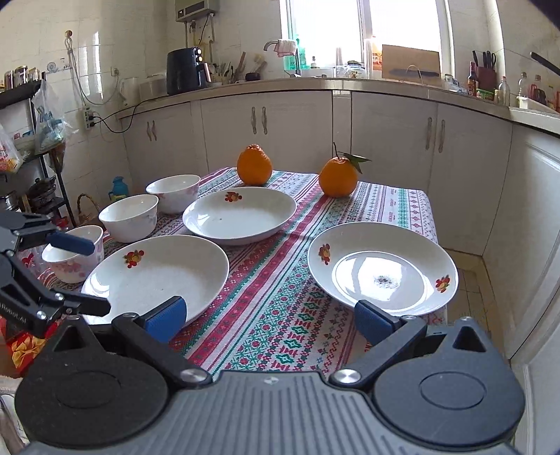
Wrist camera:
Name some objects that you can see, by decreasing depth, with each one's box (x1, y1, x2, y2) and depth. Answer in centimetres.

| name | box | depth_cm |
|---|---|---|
| blue plastic jug | [108, 176, 129, 202] | 159.5 |
| black air fryer | [167, 47, 211, 96] | 126.0 |
| wooden cutting board | [382, 44, 442, 87] | 108.7 |
| orange fruit | [237, 145, 273, 186] | 55.8 |
| orange fruit | [319, 156, 358, 198] | 48.4 |
| white plate | [183, 187, 296, 245] | 45.5 |
| white bowl | [146, 175, 201, 214] | 43.5 |
| white bowl | [99, 195, 159, 243] | 35.6 |
| white plate | [82, 235, 229, 324] | 30.6 |
| white plate | [308, 222, 458, 316] | 29.3 |
| white bowl | [42, 225, 104, 284] | 27.0 |

